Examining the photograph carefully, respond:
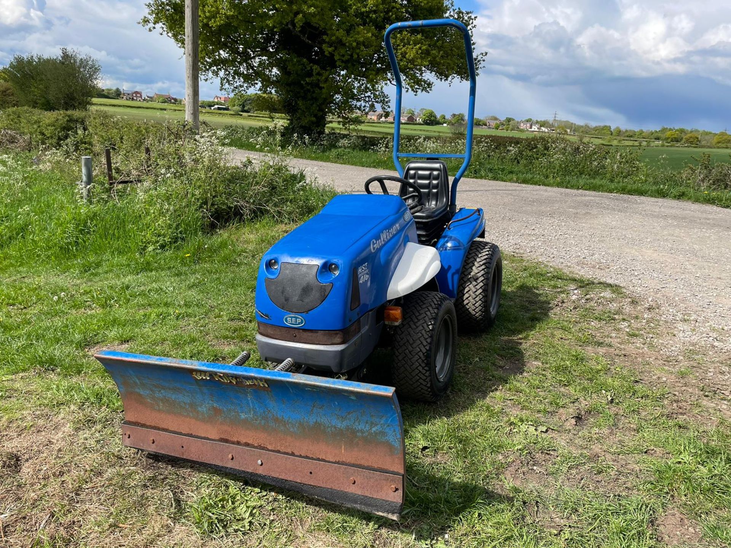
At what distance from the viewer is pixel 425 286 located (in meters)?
4.00

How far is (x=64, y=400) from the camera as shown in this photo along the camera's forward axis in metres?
3.41

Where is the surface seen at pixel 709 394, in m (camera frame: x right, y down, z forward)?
(2.25, 0.79, 3.80)

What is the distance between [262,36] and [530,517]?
20973 mm

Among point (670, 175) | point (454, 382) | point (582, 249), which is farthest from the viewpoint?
point (670, 175)

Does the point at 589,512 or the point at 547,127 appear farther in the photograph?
the point at 547,127

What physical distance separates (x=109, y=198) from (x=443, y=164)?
181 inches

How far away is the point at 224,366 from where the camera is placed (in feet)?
8.47

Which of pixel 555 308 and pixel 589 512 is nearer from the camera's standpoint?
pixel 589 512

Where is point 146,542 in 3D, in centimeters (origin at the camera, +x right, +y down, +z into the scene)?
(-91, 111, 240)

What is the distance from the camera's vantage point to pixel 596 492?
9.01ft

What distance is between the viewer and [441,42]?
19.8m

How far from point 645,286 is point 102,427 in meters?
5.36

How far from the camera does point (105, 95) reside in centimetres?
5934

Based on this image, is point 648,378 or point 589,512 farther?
point 648,378

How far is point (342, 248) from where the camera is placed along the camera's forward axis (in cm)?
294

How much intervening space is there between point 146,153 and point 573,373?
6283 mm

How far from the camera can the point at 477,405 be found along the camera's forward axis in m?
3.51

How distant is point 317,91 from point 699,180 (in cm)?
1218

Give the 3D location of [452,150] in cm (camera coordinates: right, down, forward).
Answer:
(250, -356, 1672)

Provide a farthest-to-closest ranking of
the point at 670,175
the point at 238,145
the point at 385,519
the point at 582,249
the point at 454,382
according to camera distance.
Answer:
the point at 238,145 > the point at 670,175 > the point at 582,249 > the point at 454,382 > the point at 385,519

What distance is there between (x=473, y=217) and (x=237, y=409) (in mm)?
2907

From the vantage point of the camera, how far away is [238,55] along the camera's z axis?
20.9m
